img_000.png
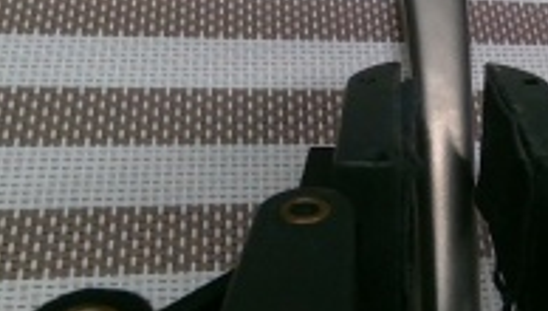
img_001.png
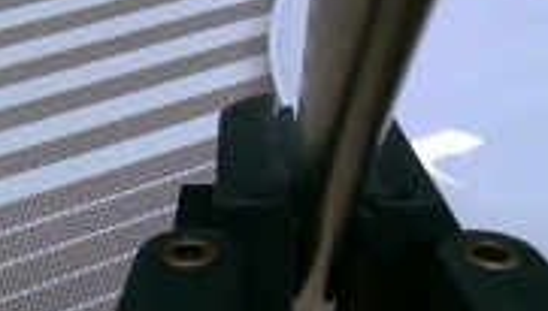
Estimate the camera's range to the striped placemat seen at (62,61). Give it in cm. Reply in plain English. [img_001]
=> Its depth is about 28.8 cm.
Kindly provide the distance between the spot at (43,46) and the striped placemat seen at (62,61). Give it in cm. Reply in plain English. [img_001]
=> 1.3 cm
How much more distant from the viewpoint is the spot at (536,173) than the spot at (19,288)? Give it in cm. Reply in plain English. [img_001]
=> Looks like 3.7 cm.
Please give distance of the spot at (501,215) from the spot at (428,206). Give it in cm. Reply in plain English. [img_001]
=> About 19.3 cm.
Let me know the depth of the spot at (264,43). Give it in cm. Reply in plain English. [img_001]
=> The camera is 30.3 cm from the spot at (264,43).
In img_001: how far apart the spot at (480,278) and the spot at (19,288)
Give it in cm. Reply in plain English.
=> It comes to 20.3 cm.
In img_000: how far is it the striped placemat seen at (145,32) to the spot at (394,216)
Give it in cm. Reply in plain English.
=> I get 7.3 cm.
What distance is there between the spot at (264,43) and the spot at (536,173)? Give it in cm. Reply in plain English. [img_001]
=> They're about 13.0 cm apart.
